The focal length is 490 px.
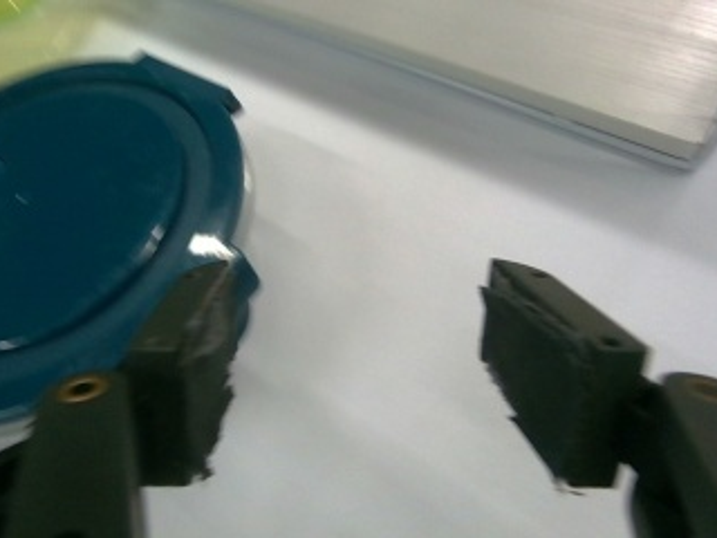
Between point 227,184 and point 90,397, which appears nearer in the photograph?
point 90,397

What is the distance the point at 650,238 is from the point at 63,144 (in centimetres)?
23.2

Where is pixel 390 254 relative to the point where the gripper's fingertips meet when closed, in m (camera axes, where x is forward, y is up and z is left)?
(0.103, 0.013, -0.015)

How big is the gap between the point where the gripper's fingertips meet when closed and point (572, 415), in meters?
0.052

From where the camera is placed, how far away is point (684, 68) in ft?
0.795

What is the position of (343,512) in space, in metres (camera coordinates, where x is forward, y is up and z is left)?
(0.165, -0.083, 0.005)

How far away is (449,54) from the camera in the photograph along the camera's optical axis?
0.257 meters

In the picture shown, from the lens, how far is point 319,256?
21.7cm

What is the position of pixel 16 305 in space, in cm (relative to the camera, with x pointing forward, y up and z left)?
(13.1, -1.1, 9.8)

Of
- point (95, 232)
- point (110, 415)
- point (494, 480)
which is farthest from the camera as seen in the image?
point (494, 480)

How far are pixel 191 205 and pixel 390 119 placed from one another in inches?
5.55

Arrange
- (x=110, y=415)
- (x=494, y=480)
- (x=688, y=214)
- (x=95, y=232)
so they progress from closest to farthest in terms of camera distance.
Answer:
(x=110, y=415), (x=95, y=232), (x=494, y=480), (x=688, y=214)

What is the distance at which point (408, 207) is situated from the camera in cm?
22.8

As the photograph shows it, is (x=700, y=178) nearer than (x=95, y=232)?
No

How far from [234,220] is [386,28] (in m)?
0.187

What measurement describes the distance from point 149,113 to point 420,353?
0.134 meters

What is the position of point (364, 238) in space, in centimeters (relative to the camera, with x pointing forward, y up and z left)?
(22.1, 1.4, -0.2)

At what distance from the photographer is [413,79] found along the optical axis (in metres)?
0.270

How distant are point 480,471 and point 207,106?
0.519 feet

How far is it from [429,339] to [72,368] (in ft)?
0.422

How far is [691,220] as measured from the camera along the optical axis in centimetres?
21.6

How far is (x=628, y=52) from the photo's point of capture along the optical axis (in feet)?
0.821

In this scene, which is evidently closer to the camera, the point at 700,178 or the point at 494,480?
the point at 494,480

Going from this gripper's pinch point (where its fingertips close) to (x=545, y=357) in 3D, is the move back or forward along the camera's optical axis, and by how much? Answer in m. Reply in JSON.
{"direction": "back", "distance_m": 0.030}

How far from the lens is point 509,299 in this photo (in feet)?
0.308

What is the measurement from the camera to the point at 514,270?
9.9 centimetres

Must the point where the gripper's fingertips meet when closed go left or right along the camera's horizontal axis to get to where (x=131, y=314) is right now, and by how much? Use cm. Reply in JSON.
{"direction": "left", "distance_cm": 5.7}
